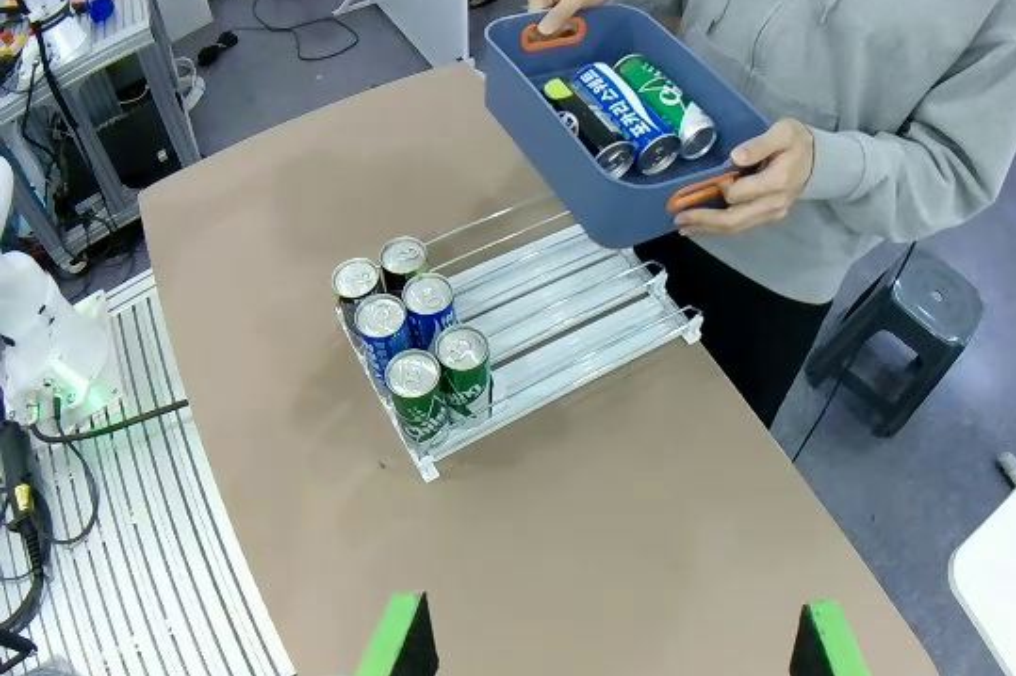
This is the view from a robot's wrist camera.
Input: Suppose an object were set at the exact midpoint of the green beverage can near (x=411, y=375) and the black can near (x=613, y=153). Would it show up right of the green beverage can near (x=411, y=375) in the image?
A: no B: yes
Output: B
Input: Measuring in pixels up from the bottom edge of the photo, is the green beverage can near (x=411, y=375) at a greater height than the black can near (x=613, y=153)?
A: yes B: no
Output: B
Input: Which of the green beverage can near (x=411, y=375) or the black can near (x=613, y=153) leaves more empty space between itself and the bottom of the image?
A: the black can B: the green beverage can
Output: A
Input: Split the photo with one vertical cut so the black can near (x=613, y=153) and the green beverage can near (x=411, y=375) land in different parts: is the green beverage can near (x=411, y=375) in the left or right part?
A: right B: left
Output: B
